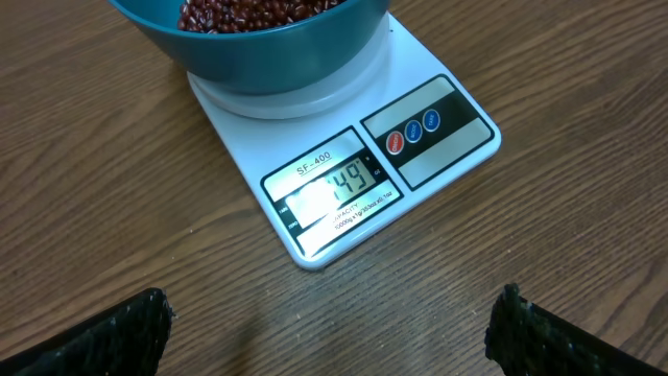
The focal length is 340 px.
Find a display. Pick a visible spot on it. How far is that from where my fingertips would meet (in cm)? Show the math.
Where the fingertips would meet: pixel (332, 309), depth: about 9.5 cm
Display: pixel (330, 191), depth: about 20.2 cm
Forward = object depth - fingertip depth = 20.2 - 9.5 = 10.7 cm
Right of the fingertips: about -0.2 cm
Down from the fingertips: about -3.2 cm
Straight-line distance = sqrt(forward^2 + right^2 + down^2) = sqrt(10.7^2 + (-0.2)^2 + (-3.2)^2) = 11.2 cm
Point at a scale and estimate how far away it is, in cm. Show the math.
Position in the image: (351, 145)
Opposite edges: (244, 177), (437, 60)
Size in pixels = sqrt((437 - 244)^2 + (177 - 60)^2) = 226 px
Physical size: about 15.0 cm
Distance = focal length * physical size / size in pixels = 340 * 15.0 / 226 = 22.6 cm
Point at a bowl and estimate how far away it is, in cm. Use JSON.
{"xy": [267, 62], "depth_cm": 15.9}
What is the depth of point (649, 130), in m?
0.226
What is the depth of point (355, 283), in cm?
19.8
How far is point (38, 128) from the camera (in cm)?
25.6
